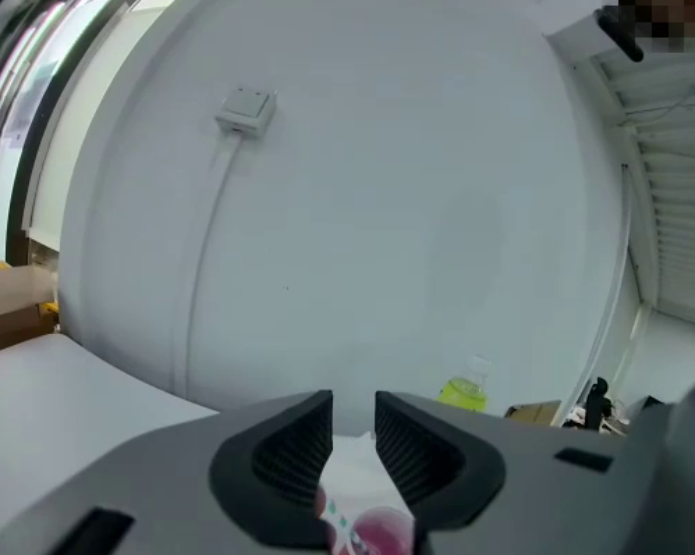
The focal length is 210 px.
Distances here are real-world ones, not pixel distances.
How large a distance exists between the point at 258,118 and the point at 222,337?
39.7 centimetres

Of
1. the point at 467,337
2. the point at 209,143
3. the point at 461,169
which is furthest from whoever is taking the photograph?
the point at 467,337

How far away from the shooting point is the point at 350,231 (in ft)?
1.25

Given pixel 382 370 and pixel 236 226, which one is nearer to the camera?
pixel 236 226

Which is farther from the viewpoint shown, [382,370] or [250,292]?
[382,370]

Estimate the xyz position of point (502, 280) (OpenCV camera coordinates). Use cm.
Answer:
(40.8, 0.1, 48.1)

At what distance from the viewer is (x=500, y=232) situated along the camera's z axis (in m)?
0.46

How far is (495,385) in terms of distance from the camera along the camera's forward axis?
538 millimetres

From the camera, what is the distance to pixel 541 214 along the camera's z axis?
19.44 inches

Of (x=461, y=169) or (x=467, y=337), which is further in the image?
(x=467, y=337)

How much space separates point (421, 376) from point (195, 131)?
0.69 metres

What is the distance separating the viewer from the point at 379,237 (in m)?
0.39

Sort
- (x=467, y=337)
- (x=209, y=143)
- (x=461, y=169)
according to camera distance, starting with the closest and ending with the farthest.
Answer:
(x=209, y=143)
(x=461, y=169)
(x=467, y=337)

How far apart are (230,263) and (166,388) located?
0.32 metres

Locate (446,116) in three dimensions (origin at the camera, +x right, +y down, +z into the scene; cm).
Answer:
(21.6, -36.8, 38.8)

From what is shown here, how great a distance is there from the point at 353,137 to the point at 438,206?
217 mm

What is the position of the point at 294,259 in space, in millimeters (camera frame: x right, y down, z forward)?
(-93, -33, 367)

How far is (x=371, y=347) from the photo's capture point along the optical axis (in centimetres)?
42.1

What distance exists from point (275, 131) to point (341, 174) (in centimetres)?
14.3

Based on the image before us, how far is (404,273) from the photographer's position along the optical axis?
1.362ft

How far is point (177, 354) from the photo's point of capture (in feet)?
1.10

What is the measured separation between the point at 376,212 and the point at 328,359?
306mm

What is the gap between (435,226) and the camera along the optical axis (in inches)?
16.37
